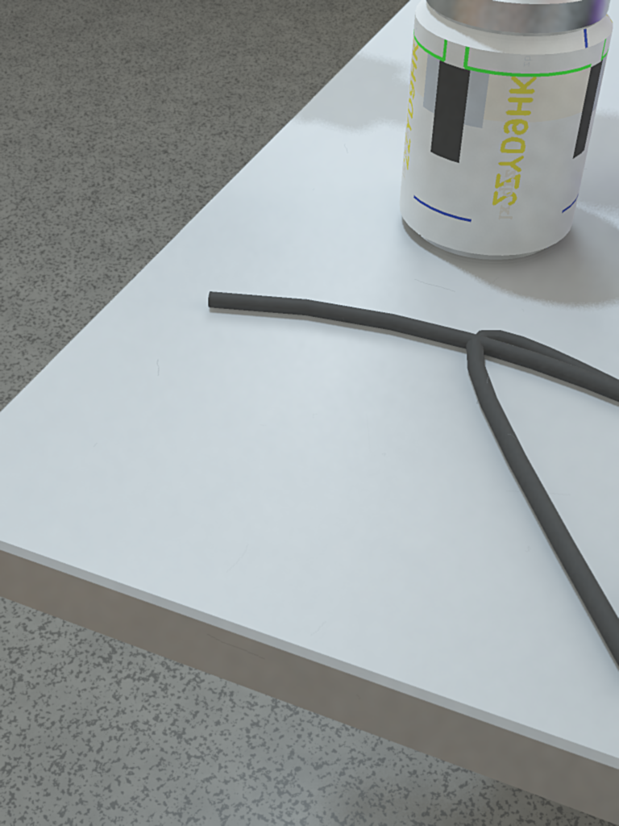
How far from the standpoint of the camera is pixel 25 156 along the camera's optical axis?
6.988 ft

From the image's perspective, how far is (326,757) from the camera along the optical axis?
1.100 m

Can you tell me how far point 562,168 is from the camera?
0.437 meters

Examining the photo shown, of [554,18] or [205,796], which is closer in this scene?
[554,18]

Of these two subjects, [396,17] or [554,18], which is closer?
[554,18]

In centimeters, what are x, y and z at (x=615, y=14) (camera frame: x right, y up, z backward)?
(20.9, 27.2, -70.4)

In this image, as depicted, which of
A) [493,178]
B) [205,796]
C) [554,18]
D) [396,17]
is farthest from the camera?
[205,796]

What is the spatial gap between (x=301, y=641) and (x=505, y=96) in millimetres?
234

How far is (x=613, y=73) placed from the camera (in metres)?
0.627

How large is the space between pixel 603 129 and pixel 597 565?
32.3 cm

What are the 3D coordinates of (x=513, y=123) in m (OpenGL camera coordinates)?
(0.082, 0.117, -0.416)

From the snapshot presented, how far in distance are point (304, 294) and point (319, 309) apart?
0.020 m

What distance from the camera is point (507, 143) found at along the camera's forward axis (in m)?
0.421

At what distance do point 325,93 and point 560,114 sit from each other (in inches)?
8.40

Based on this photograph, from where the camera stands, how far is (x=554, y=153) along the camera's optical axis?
42.9 centimetres

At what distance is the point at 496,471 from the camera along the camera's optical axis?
1.180 ft

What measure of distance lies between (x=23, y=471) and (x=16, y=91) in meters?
2.232

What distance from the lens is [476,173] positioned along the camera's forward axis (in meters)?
0.432

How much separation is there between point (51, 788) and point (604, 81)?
864mm

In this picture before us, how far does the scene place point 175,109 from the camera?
231.6cm

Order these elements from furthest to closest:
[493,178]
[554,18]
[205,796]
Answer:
[205,796] > [493,178] > [554,18]

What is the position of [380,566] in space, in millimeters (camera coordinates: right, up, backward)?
(23, -49, -326)
